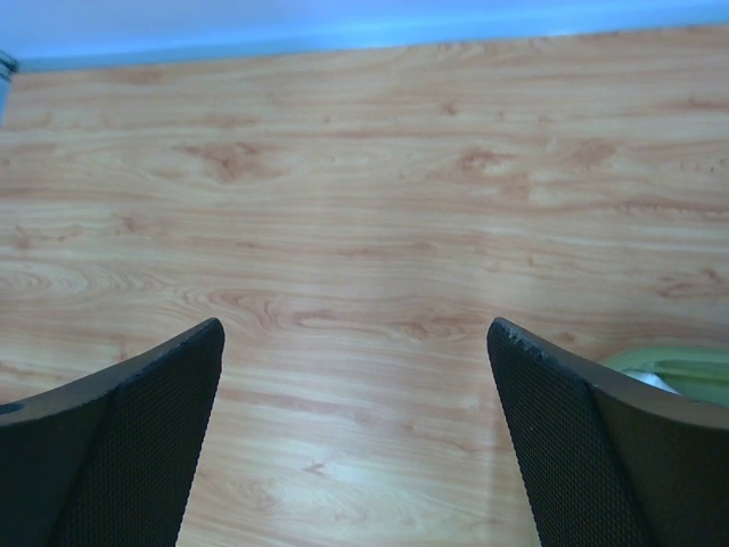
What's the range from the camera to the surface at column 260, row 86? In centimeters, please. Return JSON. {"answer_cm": 57.9}
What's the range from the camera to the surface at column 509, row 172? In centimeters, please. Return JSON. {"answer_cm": 47.4}
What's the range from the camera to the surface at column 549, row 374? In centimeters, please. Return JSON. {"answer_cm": 10.2}
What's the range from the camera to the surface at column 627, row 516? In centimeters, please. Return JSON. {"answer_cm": 7.3}
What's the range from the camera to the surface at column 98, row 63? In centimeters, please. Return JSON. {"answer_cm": 66.4}
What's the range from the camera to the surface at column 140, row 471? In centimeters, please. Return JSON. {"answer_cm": 9.3}
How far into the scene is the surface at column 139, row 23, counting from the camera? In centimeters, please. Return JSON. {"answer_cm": 59.6}
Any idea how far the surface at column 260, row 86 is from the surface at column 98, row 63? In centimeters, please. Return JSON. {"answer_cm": 28.9}
